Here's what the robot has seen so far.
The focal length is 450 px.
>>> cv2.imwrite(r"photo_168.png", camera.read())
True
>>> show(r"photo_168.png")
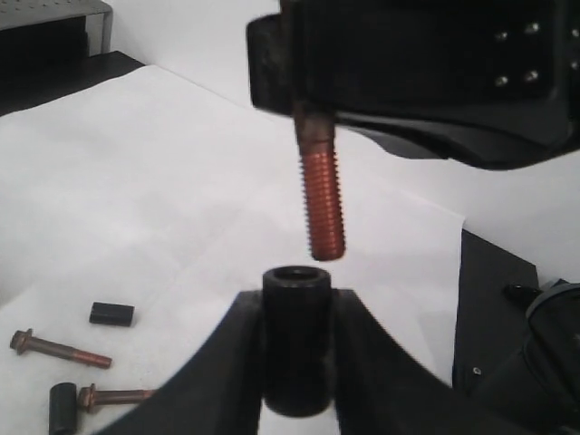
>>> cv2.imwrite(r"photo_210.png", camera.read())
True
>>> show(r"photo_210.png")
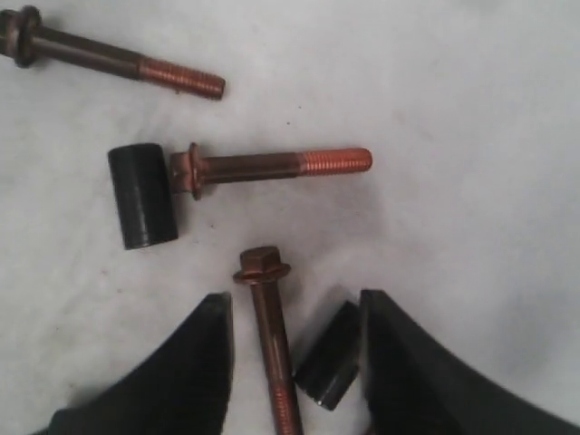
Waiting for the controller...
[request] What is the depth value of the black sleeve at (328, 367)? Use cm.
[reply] I'd say 15.5 centimeters.
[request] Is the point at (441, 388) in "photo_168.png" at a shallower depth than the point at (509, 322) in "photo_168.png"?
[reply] Yes.
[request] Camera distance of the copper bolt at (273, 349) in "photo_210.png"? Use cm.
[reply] Close to 15.7 centimeters.
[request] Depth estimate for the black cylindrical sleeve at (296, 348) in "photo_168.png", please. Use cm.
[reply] 10.4 centimeters or so.
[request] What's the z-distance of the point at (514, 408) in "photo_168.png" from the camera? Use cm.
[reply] Somewhere near 38.6 centimeters.
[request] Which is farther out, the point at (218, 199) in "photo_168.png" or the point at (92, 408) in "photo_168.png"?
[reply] The point at (218, 199) in "photo_168.png" is the farther one.
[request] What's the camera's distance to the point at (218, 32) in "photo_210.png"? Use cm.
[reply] Somewhere near 17.0 centimeters.
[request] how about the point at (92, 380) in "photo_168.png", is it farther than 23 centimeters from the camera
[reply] Yes.
